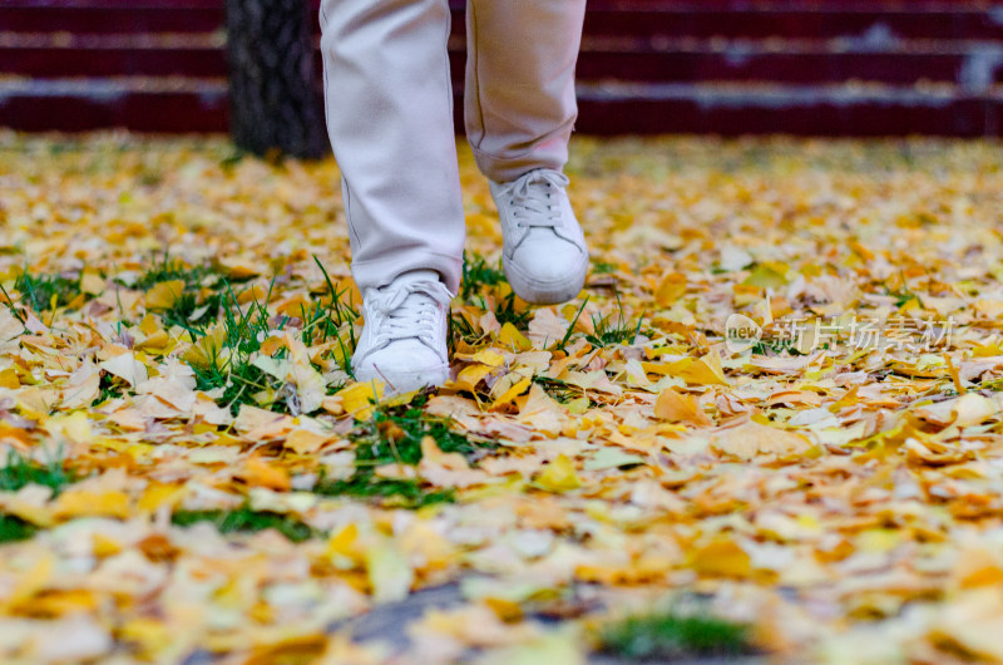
The white sneaker at (540, 237) width? Answer in feet. -> 0.3 ft
What does the shoe toe cap at (549, 261) measure lengthwise? Answer in feet. -> 0.3 ft
